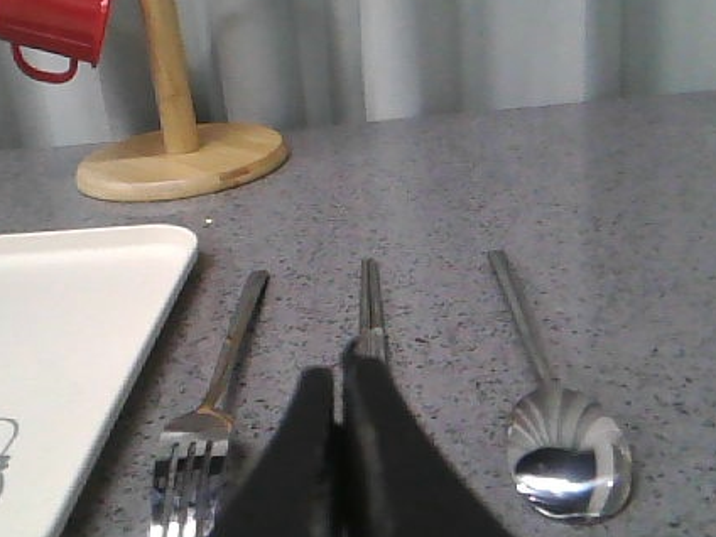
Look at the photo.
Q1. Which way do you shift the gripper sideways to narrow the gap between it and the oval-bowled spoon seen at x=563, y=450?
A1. Right

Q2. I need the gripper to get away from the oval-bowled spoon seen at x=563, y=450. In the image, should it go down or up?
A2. Up

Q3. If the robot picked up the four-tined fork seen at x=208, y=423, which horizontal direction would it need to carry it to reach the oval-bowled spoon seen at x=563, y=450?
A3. Right

